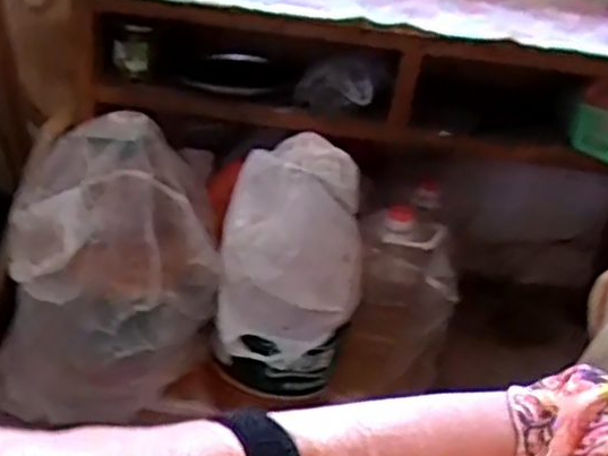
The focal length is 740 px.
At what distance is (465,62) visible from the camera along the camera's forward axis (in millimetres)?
1121

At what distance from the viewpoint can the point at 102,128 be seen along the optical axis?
1147 mm

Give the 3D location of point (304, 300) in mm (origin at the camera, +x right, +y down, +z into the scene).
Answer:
(0, 108, 1103)

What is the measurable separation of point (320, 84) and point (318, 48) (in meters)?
0.107

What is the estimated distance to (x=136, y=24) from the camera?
119.8 cm

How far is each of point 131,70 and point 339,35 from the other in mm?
390

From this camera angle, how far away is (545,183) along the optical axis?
1354 millimetres

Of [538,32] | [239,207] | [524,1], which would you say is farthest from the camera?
[524,1]

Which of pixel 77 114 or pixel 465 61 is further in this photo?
pixel 77 114

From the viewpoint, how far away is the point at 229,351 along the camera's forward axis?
45.85 inches

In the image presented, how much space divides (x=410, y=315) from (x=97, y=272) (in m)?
0.523

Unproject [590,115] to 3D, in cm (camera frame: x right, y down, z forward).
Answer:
(42.6, -16.7, 112.2)

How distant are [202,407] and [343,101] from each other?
1.881ft

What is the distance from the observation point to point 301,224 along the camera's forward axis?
1.039 metres

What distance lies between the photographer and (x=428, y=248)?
4.007 ft

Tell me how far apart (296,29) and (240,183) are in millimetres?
268

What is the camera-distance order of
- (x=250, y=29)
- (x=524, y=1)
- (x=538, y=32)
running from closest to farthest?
(x=250, y=29)
(x=538, y=32)
(x=524, y=1)

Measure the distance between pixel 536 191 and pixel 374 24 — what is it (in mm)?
510

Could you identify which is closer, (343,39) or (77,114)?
(343,39)

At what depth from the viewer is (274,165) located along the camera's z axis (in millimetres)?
1044

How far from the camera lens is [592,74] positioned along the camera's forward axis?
1076mm

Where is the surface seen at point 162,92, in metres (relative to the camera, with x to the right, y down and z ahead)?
(-0.248, -0.238, 1.295)

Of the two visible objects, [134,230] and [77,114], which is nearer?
[134,230]
